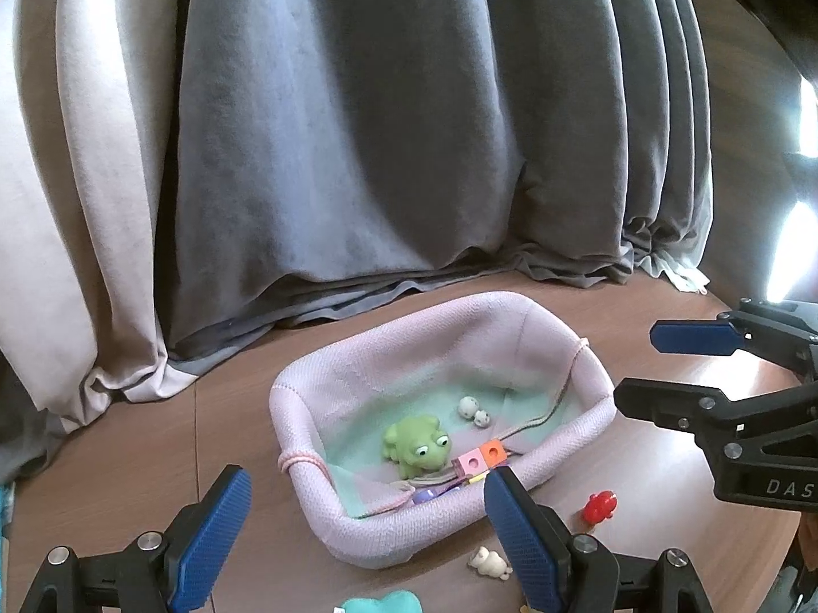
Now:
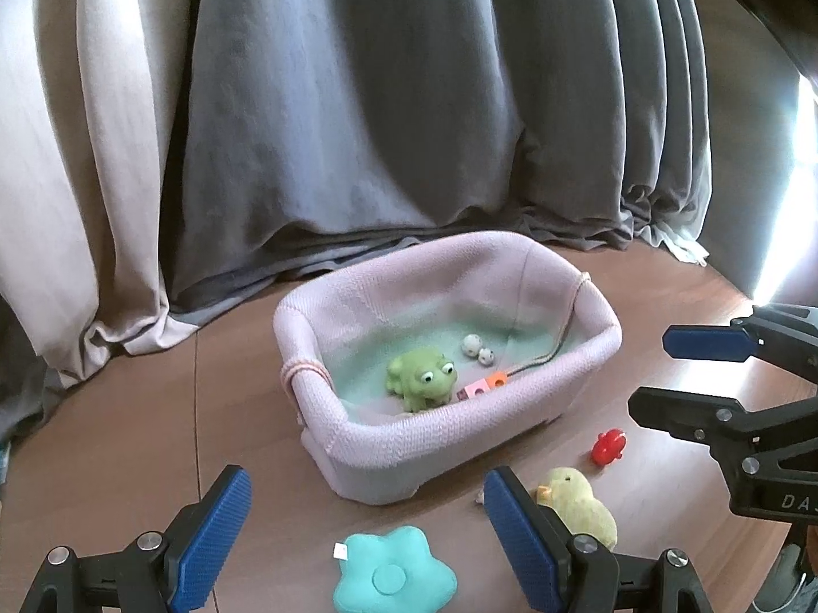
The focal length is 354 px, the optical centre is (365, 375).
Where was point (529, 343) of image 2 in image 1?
[525, 403]
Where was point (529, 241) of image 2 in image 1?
[527, 300]
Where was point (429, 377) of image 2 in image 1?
[423, 451]
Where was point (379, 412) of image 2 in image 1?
[375, 480]
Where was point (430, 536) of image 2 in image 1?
[423, 599]
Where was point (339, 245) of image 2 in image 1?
[336, 291]
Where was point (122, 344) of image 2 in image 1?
[122, 391]
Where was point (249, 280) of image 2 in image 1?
[246, 329]
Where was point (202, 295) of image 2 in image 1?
[199, 344]
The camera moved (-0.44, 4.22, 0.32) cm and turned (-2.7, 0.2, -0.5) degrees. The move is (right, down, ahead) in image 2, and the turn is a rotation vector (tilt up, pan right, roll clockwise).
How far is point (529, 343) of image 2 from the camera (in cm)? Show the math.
In image 1: (525, 403)
Lens distortion: too large to triangulate
Depth by eye ≈ 29.9 cm
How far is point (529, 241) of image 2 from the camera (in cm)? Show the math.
In image 1: (527, 300)
Lens distortion: too large to triangulate
Depth by eye ≈ 26.8 cm
